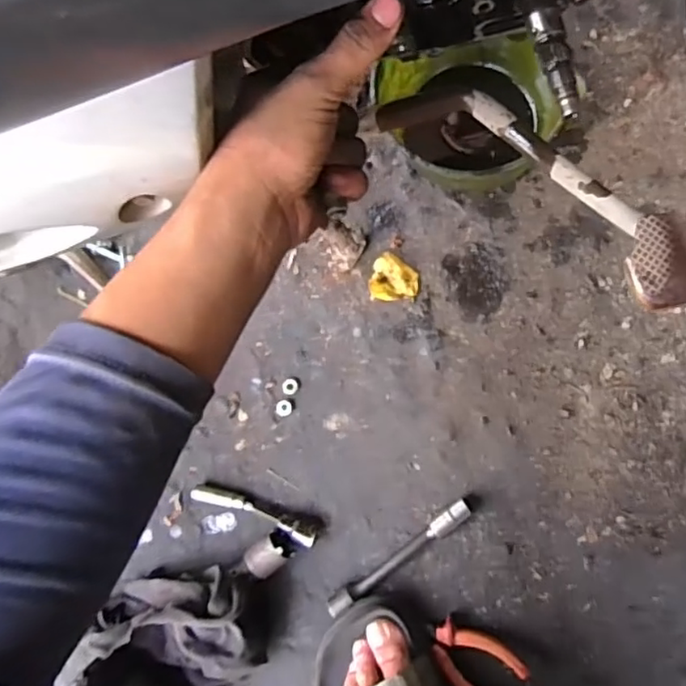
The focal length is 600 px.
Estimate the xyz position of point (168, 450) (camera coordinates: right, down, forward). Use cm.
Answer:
(-7.2, 4.5, 28.3)

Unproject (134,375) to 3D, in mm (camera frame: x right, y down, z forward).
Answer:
(-81, 12, 263)

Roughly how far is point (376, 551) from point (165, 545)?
0.20 meters

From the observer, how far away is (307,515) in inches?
24.07

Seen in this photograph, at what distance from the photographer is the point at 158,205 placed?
0.31 meters

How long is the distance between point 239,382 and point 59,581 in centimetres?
41.4

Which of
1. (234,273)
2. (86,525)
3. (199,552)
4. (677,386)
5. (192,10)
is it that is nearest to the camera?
(192,10)

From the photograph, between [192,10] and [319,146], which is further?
[319,146]

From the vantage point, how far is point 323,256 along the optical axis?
2.065 ft

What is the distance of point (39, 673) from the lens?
25.2cm

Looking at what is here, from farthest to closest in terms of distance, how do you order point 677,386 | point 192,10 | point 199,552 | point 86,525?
1. point 199,552
2. point 677,386
3. point 86,525
4. point 192,10

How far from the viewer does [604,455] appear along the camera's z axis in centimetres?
56.7

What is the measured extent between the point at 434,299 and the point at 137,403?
1.274 feet

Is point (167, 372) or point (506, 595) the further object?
point (506, 595)

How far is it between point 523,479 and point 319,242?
1.042 feet

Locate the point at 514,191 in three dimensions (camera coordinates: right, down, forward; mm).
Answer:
(178, -158, 592)

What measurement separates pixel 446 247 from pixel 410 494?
9.87 inches

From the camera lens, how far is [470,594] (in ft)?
1.92

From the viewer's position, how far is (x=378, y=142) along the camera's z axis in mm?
612

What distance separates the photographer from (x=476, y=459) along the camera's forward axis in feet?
1.94

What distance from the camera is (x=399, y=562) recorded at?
590mm

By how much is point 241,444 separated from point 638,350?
0.41 metres
